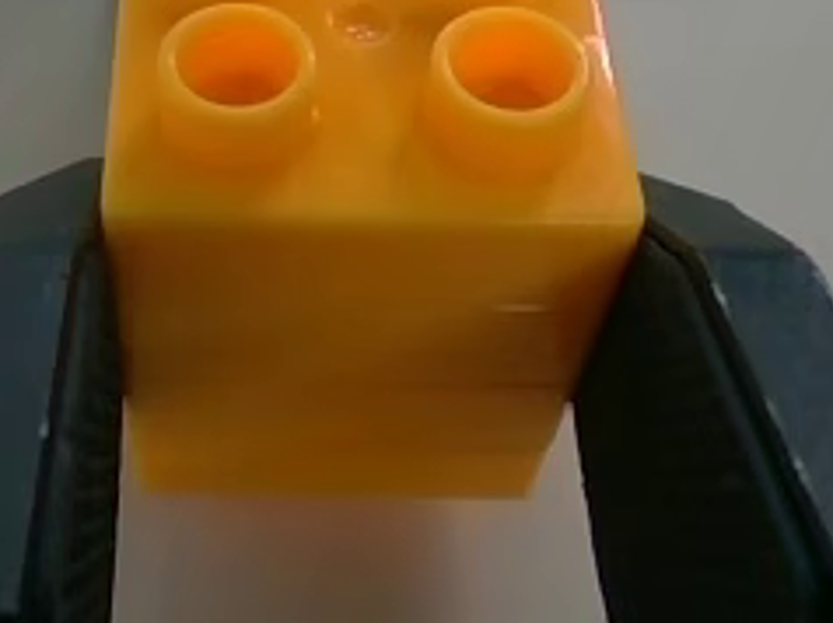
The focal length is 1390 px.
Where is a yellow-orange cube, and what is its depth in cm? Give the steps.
Location: (372, 187)
Edge pixels: (106, 166), (631, 166)
Size in pixels = 631 − 106 = 525 px
Physical size ≈ 3.2 cm
Depth = focal length × physical size ÷ size in pixels = 1390 × 3.2 ÷ 525 = 8.5 cm
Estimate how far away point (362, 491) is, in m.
0.098
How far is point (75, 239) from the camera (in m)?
0.082
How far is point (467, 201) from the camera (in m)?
0.082
